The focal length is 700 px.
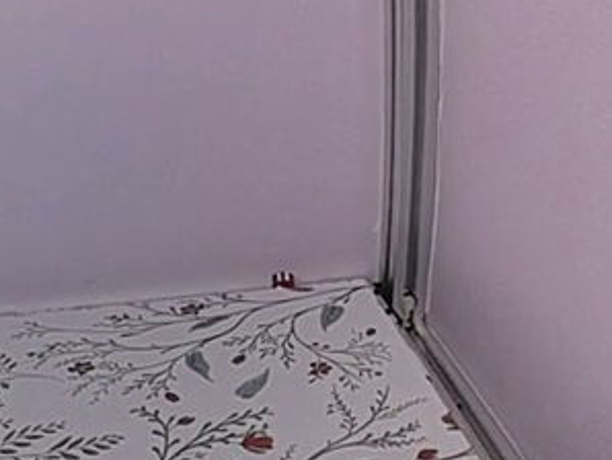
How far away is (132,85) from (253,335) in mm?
184

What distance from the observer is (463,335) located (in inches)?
18.01

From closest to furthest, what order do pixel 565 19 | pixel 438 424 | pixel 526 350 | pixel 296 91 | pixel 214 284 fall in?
pixel 565 19
pixel 438 424
pixel 526 350
pixel 296 91
pixel 214 284

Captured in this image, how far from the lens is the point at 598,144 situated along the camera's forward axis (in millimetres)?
301

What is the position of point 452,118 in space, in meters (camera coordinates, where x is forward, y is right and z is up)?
(0.459, 0.099, 0.075)

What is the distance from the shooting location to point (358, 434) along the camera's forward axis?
1.143 feet

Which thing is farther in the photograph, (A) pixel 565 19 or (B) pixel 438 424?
(B) pixel 438 424

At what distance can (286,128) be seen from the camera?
1.610ft

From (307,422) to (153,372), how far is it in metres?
0.10

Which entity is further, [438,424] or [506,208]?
[506,208]

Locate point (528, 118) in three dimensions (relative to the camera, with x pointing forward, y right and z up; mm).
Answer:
(360, 120, 60)

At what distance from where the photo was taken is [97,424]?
350 millimetres

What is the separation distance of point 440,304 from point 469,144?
122 mm

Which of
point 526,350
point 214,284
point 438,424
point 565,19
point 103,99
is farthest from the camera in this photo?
point 214,284

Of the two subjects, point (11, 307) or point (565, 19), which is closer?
point (565, 19)

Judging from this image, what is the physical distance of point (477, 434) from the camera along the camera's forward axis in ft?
1.32

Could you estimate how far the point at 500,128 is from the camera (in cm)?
39.5

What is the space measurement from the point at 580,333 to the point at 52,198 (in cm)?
34.9

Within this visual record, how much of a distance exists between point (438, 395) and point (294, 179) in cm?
19.1

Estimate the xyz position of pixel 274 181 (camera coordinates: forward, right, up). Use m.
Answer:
(0.502, -0.023, 0.034)

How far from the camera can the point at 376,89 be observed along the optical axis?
1.630ft

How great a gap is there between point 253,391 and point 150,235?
6.40 inches

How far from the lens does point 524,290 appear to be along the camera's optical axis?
0.38m
